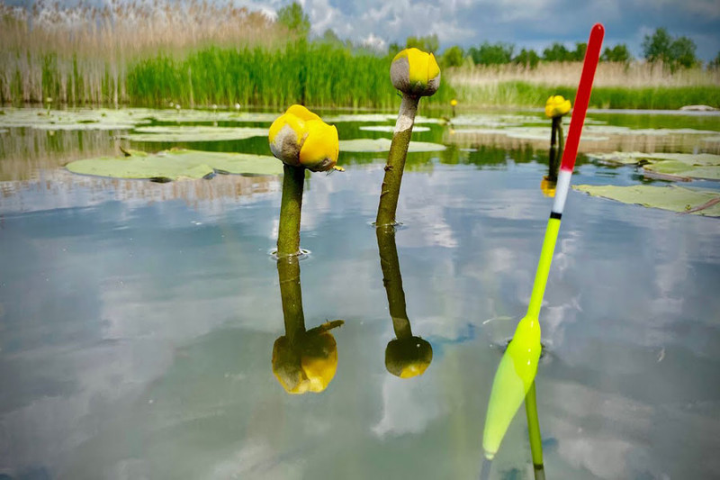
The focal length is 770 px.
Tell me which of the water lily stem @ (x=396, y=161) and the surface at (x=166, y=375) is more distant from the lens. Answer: The water lily stem @ (x=396, y=161)
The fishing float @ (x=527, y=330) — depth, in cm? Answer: ~31.5 centimetres
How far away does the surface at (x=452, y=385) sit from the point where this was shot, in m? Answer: ~0.312 metres
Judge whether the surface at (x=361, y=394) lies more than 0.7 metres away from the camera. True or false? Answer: False
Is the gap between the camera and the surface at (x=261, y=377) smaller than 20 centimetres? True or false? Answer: False
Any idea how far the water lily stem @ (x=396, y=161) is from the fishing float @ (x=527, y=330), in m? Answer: ~0.210 metres
